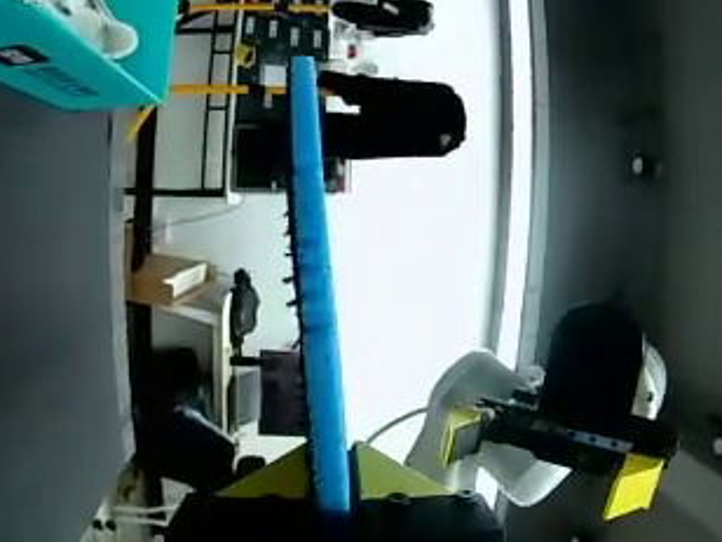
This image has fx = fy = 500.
**What's the camera depth reading for the point at (184, 252)? Answer in a sentence.**
The distance from the camera to the point at (184, 252) comes out to 314 centimeters.

**How far into the scene is the point at (509, 317), counting from the camera? Answer in a sentence.**
Judging by eye, the point at (509, 317) is 315 centimeters from the camera.

**What depth does the camera see the point at (352, 209) at? Answer in a sentence.**
The image puts the point at (352, 209) at a depth of 322 centimeters.

**does the point at (575, 263) exceed 510 centimeters in distance from the camera**
No.

**Checking: how far is the point at (202, 15) from my camera right now? Answer in a sentence.**
The image puts the point at (202, 15) at a depth of 289 centimeters.

**Camera distance of the point at (158, 350)? Answer in a sentence.**
The camera sees the point at (158, 350) at a depth of 311 centimeters.

**How far is the point at (207, 233) from me, looking through this camera? Answer in a sentence.**
The point at (207, 233) lies at roughly 315 centimeters from the camera.

